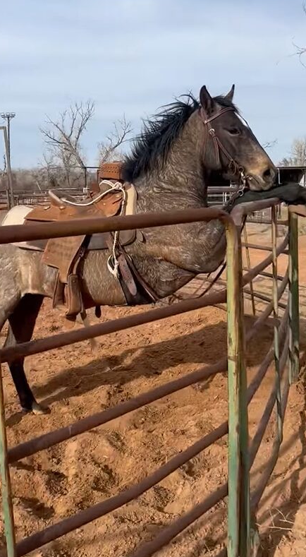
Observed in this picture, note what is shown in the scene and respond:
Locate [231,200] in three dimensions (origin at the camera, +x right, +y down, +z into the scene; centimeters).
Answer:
(65, -64, 421)

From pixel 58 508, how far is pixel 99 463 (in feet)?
1.67

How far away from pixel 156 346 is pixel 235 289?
158 inches

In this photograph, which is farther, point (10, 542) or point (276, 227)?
point (276, 227)

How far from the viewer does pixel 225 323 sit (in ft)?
20.6

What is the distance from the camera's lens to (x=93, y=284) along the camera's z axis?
12.5ft

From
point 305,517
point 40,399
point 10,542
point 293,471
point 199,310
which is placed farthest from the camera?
point 199,310

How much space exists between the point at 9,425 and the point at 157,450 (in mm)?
1299

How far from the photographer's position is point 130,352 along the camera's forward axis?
5.69 m

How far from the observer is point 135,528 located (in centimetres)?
269

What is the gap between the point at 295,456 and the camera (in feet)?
10.8

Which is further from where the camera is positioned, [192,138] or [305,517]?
[192,138]

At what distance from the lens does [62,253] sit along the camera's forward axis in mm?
3637

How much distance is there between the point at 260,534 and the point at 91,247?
2133 mm

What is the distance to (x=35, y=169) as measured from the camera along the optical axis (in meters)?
64.5

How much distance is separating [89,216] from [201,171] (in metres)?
1.03

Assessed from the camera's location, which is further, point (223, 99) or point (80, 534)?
point (223, 99)

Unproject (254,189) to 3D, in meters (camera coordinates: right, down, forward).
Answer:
(0.80, -0.70, 4.02)

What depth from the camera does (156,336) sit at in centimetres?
617

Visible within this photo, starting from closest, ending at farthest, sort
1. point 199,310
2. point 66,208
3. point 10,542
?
point 10,542 → point 66,208 → point 199,310

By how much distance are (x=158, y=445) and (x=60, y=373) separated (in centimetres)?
180

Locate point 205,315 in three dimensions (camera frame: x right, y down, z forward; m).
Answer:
(0.68, 0.48, 6.69)

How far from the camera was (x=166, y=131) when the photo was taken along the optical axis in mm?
4251
